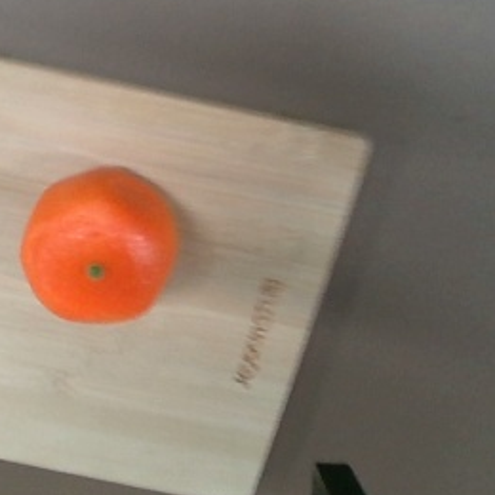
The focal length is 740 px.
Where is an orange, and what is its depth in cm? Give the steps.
Position in the image: (99, 248)
Opposite edges: (23, 243), (178, 243)
Apparent span = 178 - 23 = 155 px
Actual span: about 7.3 cm
Depth = focal length * actual span / apparent span = 740 * 7.3 / 155 = 34.9 cm
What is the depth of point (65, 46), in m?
0.36
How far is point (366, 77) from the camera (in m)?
0.36
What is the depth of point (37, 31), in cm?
36.3
